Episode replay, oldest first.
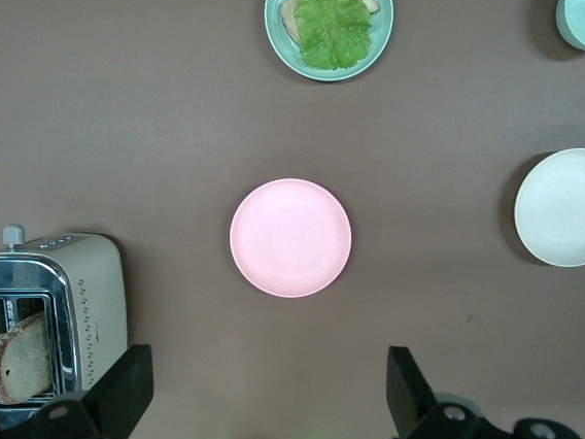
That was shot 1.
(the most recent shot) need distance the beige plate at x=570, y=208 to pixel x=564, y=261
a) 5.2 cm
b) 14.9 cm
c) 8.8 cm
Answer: c
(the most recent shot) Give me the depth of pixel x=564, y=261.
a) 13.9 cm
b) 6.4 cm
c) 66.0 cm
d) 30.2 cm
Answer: c
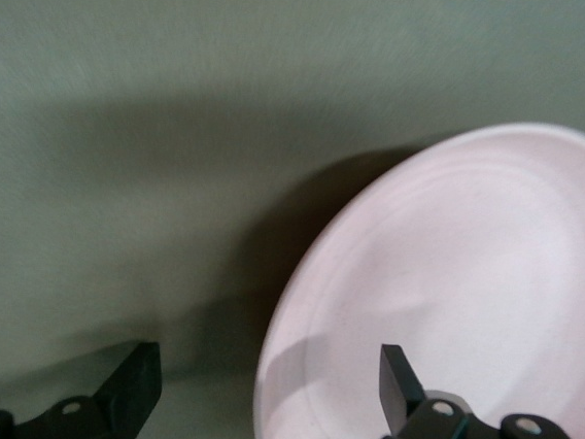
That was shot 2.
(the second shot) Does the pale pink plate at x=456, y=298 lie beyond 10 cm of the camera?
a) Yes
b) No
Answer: a
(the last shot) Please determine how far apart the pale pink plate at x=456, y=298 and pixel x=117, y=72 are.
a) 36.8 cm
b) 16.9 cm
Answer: b
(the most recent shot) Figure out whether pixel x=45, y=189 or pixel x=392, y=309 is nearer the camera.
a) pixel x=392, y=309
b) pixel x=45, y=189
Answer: b
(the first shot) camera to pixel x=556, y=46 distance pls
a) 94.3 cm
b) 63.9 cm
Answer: b
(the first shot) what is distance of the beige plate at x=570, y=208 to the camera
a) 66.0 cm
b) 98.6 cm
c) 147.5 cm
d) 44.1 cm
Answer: a
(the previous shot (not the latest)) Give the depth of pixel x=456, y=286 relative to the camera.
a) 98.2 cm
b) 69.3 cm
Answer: b
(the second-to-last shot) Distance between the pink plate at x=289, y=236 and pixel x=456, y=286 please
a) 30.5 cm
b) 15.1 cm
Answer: a
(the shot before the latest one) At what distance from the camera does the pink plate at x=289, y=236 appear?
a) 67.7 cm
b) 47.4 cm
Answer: a
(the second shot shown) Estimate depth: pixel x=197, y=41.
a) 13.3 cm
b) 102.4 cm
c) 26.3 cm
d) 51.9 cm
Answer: a
